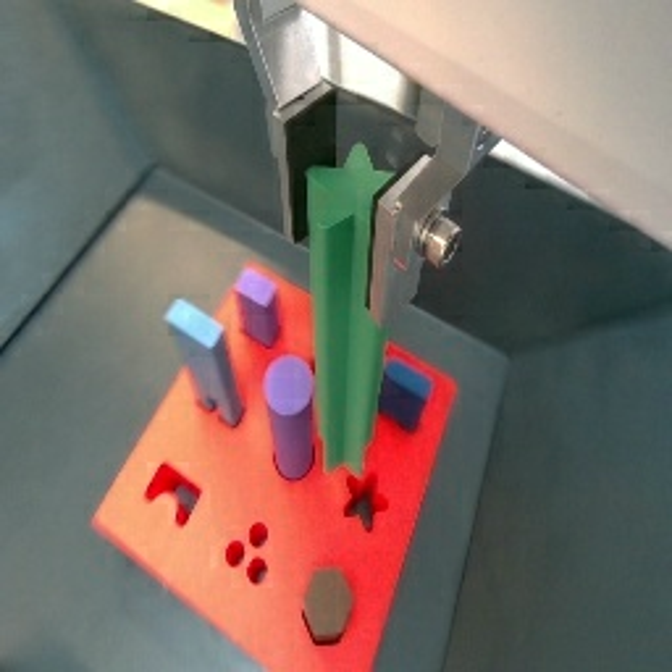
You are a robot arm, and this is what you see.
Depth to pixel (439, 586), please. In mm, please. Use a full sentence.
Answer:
From where the picture was taken, pixel (439, 586) is about 360 mm away.
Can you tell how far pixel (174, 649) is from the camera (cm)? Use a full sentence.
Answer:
Pixel (174, 649) appears at a camera distance of 33.4 cm.
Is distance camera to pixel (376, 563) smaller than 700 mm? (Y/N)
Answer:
Y
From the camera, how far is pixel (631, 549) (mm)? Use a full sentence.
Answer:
Seen from the camera, pixel (631, 549) lies at a depth of 283 mm.
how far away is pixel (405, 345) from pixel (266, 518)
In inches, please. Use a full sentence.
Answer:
The vector from pixel (266, 518) to pixel (405, 345) has a length of 8.4 in.
